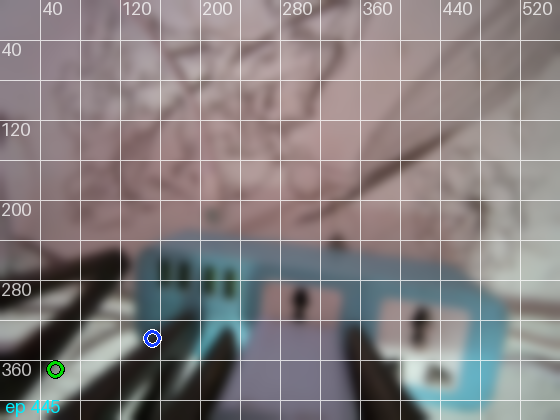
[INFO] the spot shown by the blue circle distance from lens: 9.0 cm.
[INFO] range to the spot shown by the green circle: 17.0 cm.
